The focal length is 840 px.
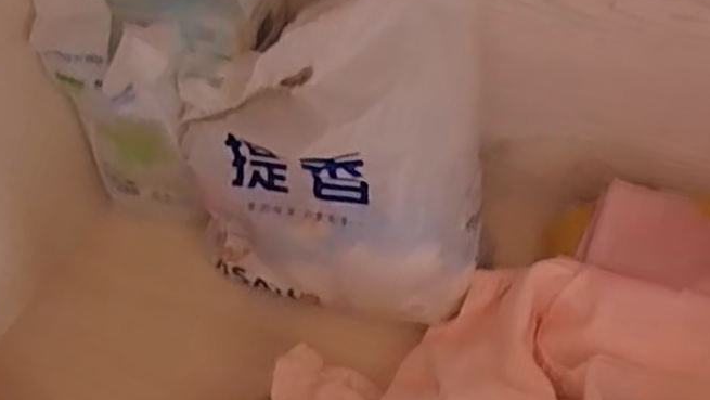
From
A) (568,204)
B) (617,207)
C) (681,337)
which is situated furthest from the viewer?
(568,204)

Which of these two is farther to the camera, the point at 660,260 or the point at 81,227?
the point at 81,227

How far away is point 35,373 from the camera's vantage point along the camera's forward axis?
704 mm

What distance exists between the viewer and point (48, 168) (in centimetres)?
72.1

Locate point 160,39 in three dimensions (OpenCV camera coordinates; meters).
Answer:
(-0.145, -0.120, 0.635)

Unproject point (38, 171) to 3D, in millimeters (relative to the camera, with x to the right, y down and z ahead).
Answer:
(-266, -24, 712)

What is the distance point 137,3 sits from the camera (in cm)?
64.8

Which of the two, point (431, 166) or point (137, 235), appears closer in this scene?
point (431, 166)

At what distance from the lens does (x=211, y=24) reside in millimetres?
669

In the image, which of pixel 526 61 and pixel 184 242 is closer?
pixel 526 61

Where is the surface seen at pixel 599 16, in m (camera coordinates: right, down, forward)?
(0.182, -0.136, 0.628)

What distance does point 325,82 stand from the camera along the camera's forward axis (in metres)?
0.593

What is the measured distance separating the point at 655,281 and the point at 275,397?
0.292m

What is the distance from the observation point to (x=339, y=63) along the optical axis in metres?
0.588

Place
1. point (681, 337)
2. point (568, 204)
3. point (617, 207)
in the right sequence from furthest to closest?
point (568, 204) → point (617, 207) → point (681, 337)

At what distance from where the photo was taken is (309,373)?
0.603 metres

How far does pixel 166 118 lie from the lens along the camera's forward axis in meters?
0.682

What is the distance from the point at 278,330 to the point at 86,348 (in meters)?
0.169

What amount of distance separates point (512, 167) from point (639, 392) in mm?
250

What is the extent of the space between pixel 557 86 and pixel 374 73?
181mm

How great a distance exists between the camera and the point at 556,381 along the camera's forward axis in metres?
0.619

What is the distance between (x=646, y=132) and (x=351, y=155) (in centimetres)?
25.3

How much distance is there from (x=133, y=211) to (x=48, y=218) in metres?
0.086
